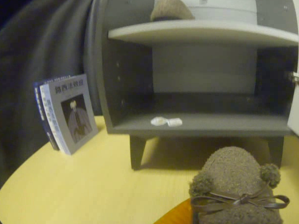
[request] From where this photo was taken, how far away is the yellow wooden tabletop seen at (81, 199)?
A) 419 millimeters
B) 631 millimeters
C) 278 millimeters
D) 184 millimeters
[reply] C
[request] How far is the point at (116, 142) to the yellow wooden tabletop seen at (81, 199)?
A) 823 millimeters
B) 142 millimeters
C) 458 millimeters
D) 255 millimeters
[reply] D
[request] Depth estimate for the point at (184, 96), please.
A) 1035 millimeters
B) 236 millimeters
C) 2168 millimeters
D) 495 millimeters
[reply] D
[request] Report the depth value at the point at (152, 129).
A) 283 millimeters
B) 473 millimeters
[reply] A
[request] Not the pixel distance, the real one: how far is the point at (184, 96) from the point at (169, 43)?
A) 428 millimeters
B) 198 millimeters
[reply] B
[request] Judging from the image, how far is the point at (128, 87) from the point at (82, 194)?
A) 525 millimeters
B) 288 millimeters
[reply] B
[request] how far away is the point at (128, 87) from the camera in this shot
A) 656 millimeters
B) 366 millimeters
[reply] B
